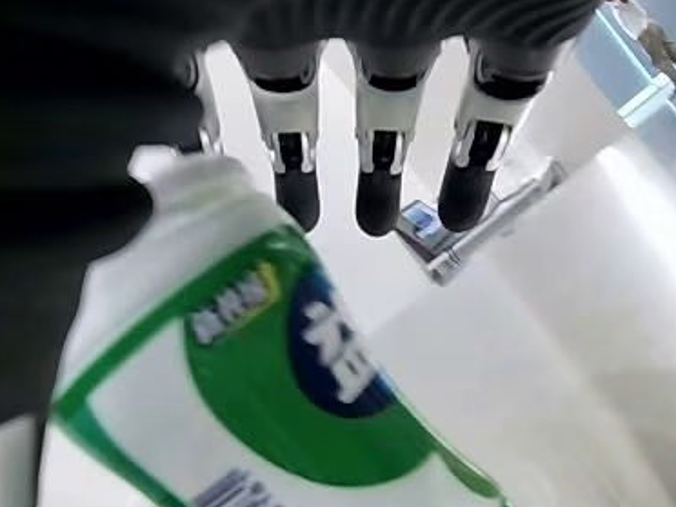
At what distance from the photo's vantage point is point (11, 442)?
0.062 metres

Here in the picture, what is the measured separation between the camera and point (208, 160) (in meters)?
0.102

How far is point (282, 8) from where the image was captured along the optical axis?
8.1 centimetres

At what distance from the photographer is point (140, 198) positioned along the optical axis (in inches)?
2.51

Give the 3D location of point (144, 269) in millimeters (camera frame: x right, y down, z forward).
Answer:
(-31, 3, 92)

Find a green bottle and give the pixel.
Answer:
[306,467]

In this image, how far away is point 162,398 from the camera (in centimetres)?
9.1

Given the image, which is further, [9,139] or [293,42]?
[293,42]

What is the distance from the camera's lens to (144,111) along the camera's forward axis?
0.059 meters

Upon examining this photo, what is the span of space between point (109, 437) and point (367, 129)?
112 mm

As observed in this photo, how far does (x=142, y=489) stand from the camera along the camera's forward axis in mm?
91

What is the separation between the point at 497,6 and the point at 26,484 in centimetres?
8.8

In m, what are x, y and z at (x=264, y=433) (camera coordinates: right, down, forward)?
(-0.012, 0.030, 0.092)

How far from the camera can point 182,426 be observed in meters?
0.091

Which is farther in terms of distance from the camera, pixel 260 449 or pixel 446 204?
pixel 446 204

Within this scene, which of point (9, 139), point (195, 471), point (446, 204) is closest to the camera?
point (9, 139)

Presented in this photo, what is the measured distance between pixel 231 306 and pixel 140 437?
0.026m

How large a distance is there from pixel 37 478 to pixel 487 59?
0.374 ft
